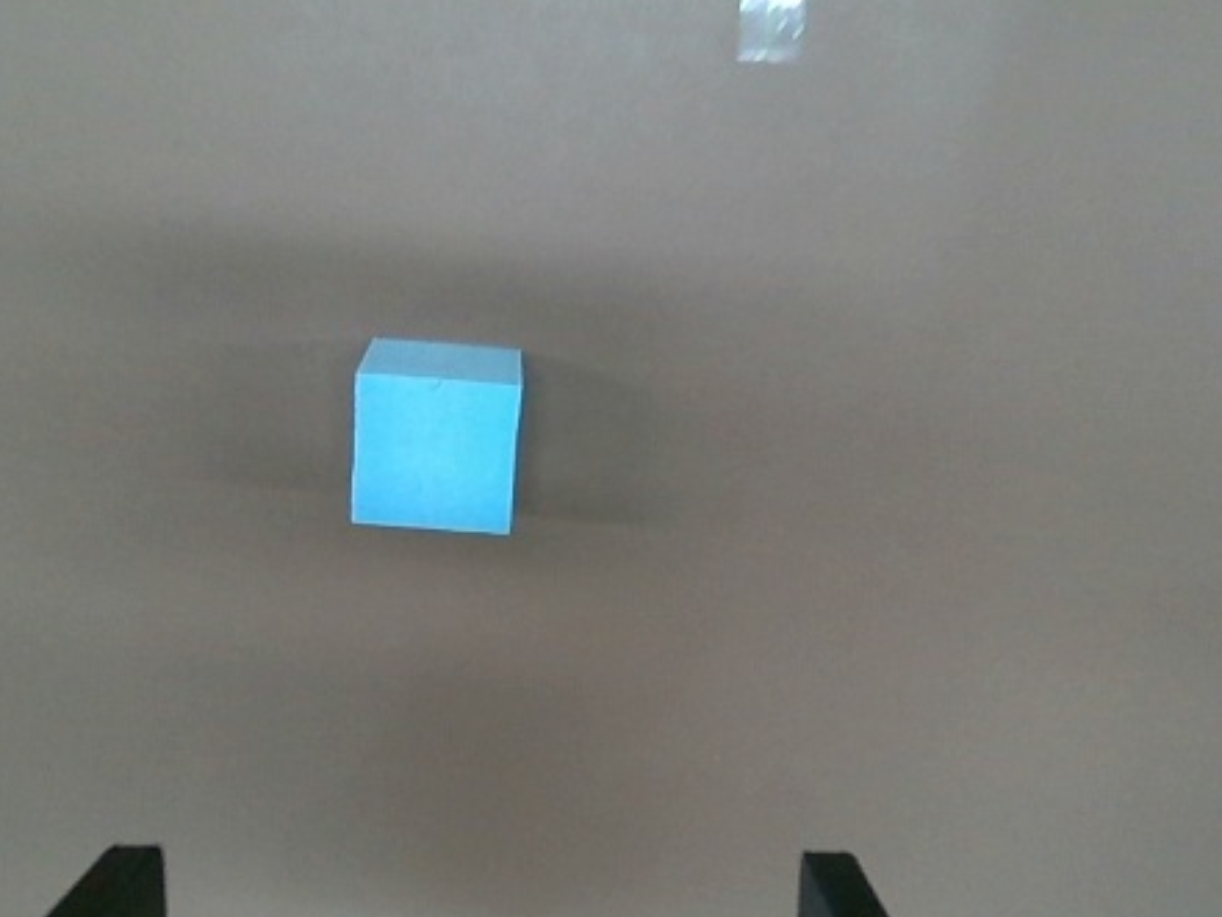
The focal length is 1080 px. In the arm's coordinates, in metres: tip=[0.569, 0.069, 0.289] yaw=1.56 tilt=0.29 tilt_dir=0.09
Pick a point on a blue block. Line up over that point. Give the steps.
Blue block: at (439, 405)
Going straight down, the gripper lands at: (503, 387)
Offset right in the picture ≈ -0.024 m
Offset up in the picture ≈ -0.005 m
Picture right, in the arm's axes = (cos(yaw), sin(yaw)) = (cos(1.56), sin(1.56)) = (0.011, 1.000)
Picture up, in the arm's axes = (-sin(yaw), cos(yaw)) = (-1.000, 0.011)
Move = offset right · picture right + offset up · picture up = -0.024 · (0.011, 1.000) + (-0.005) · (-1.000, 0.011) = (0.005, -0.024) m
Target = tip + move = (0.569, 0.069) + (0.005, -0.024) = (0.574, 0.045) m
Distance to move = √(0.005² + (-0.024)²) = 0.025 m
Already lined up (within 0.02 m)? 0.025 ≥ 0.02, so no
